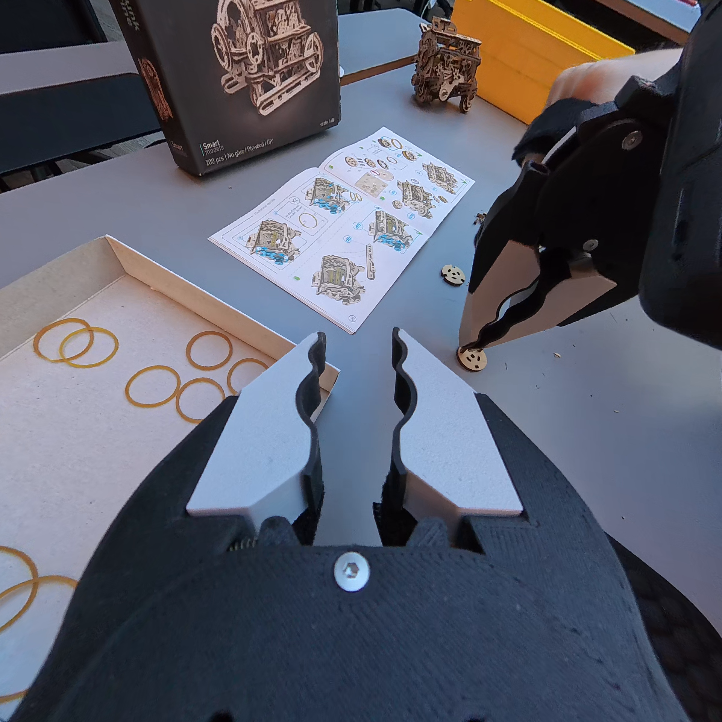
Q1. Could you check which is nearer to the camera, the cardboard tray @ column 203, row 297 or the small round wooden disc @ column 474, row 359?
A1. The cardboard tray.

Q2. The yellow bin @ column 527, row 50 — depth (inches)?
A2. Approximately 18.2 inches.

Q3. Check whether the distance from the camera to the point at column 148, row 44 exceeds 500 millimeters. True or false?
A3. False.

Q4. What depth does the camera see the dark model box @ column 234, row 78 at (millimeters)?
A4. Approximately 247 millimeters.

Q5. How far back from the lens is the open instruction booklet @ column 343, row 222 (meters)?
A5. Approximately 0.288 meters.

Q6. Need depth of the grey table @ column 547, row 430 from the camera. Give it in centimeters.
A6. Approximately 23.6 centimeters.

